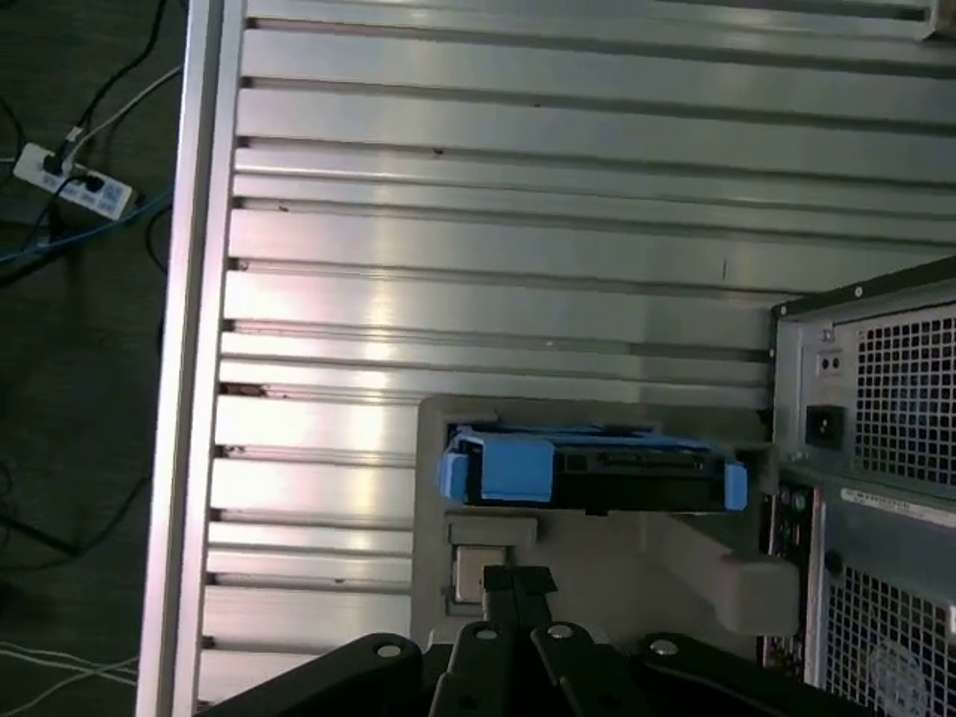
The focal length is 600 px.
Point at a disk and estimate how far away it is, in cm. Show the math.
Pixel: (598, 471)
Opposite edges: (441, 467), (747, 476)
Apparent size = √((747 − 441)² + (476 − 467)²) = 306 px
Real size ≈ 11.1 cm
Distance from the camera = focal length × real size ÷ apparent size = 600 × 11.1 ÷ 306 = 21.8 cm
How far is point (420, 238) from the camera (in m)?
0.384
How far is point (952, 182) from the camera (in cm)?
39.5
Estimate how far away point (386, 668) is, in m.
0.102
